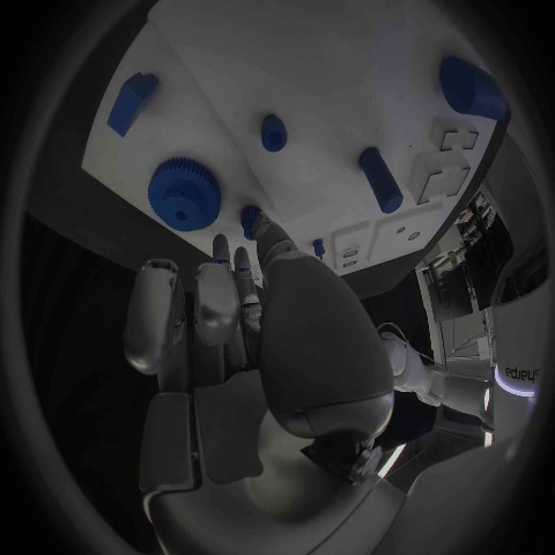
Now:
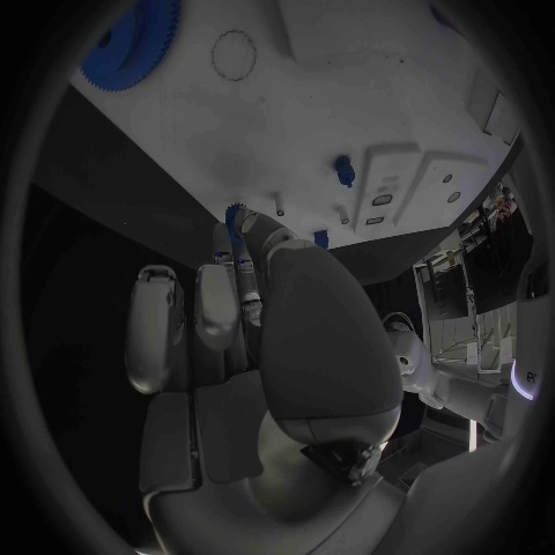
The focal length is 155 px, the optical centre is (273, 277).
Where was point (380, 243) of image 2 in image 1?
[363, 271]
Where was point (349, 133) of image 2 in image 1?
[318, 229]
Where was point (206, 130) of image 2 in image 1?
[236, 240]
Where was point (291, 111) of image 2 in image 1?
[283, 228]
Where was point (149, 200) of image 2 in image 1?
[194, 267]
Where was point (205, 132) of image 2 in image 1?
[235, 241]
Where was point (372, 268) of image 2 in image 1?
[365, 287]
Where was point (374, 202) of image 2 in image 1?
[345, 256]
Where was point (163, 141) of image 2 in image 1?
[209, 244]
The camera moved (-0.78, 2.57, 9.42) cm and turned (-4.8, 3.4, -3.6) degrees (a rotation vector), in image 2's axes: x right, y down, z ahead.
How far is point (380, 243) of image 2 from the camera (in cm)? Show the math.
Same point in image 1: (363, 271)
Lens distortion: too large to triangulate
Estimated depth: about 25.1 cm
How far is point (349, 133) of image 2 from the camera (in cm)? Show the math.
Same point in image 1: (318, 229)
Lens distortion: too large to triangulate
Estimated depth: about 8.7 cm
